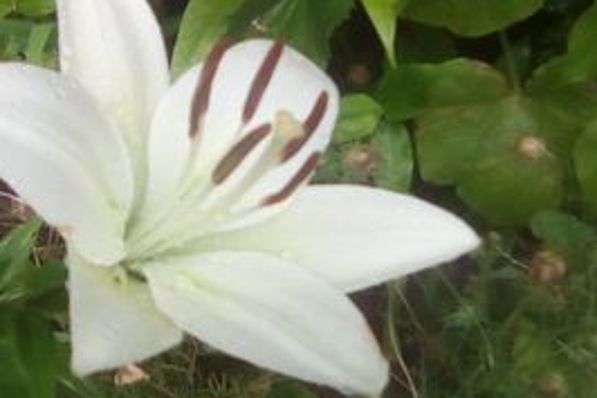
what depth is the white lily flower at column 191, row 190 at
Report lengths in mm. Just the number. 629
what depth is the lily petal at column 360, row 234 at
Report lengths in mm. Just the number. 619
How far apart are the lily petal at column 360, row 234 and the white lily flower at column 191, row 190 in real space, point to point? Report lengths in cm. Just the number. 5.4
